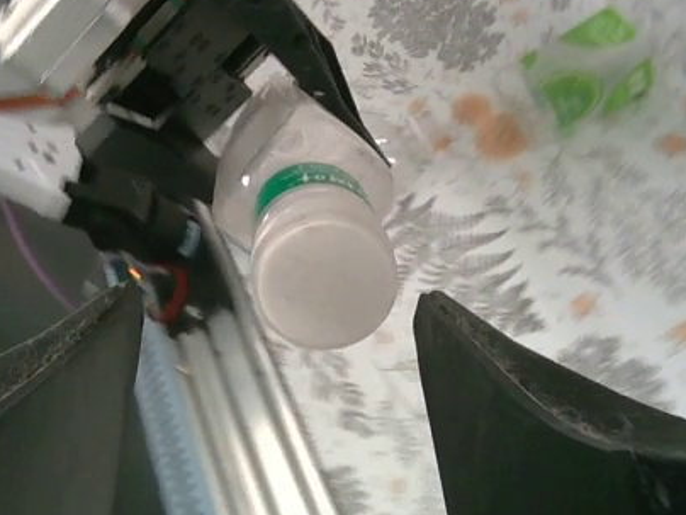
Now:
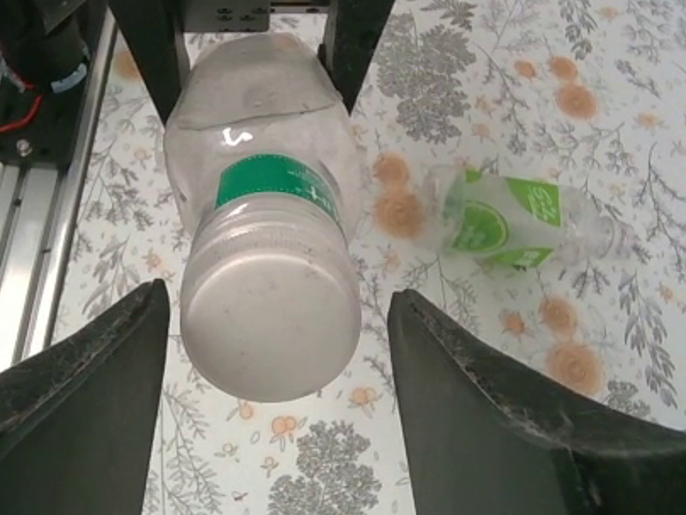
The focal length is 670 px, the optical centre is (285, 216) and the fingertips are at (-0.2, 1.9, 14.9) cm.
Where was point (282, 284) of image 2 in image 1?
[301, 253]
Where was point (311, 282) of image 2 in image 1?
[319, 236]
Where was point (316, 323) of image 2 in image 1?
[352, 264]
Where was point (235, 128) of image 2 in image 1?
[248, 174]
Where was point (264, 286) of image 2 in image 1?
[292, 263]
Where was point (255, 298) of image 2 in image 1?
[295, 274]
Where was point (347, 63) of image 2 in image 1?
[303, 68]
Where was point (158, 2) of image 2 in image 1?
[153, 145]
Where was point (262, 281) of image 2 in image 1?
[288, 260]
